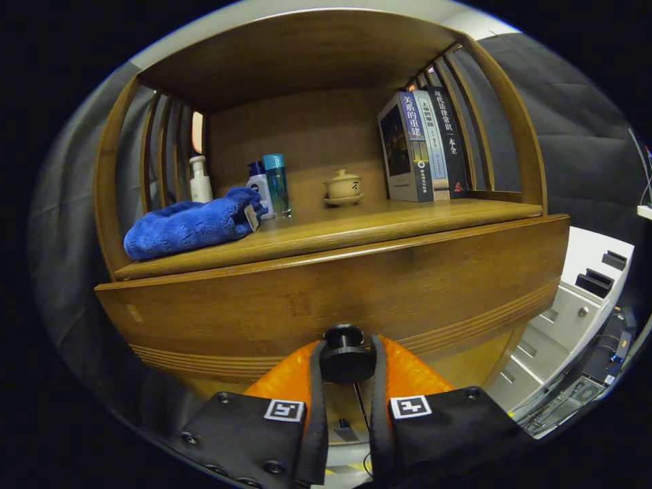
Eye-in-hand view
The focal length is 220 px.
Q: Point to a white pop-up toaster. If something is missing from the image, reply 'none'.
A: none
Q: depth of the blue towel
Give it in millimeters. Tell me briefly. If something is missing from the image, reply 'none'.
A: 212 millimeters, roughly.
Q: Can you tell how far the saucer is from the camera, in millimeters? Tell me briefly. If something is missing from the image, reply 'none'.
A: 453 millimeters or so.
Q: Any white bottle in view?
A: yes
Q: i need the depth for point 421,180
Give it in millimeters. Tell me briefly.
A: Depth: 341 millimeters.
